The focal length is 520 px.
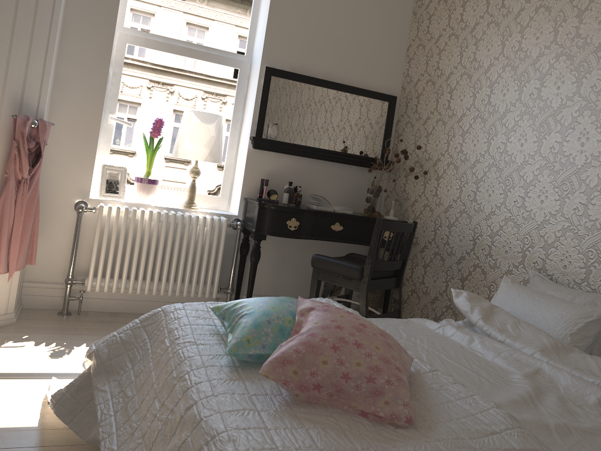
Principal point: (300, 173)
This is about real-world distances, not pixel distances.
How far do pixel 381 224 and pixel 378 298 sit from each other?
1.01 meters

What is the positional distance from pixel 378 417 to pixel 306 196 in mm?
2622

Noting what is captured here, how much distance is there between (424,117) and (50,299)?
2.69m

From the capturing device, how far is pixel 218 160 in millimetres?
3443

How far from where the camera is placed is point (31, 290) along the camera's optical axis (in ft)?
10.1

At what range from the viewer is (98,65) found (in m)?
3.18

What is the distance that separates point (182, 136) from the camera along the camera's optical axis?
339cm

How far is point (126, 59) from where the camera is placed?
347 centimetres

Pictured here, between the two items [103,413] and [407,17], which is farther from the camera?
[407,17]

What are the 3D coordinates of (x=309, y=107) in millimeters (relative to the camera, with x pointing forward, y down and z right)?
(3693, -467, 61)

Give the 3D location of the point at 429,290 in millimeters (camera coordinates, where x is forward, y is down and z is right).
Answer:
(3294, 748, 823)

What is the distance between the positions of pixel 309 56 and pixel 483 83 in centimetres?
122

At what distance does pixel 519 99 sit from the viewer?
282cm

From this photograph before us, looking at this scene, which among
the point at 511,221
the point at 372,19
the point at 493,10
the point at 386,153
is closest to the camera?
the point at 511,221

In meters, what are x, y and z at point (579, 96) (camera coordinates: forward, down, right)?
(2.46, -0.36, 1.33)

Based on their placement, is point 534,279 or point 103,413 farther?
point 534,279

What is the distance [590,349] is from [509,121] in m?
1.32

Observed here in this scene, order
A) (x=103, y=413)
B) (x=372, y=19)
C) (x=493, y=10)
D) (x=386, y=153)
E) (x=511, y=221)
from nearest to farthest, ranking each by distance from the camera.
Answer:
(x=103, y=413) → (x=511, y=221) → (x=493, y=10) → (x=386, y=153) → (x=372, y=19)

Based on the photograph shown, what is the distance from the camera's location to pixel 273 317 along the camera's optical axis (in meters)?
1.43

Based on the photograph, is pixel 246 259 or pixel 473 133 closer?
pixel 473 133

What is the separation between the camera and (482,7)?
127 inches

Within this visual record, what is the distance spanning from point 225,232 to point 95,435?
1802 mm

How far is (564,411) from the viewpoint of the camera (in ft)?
4.56
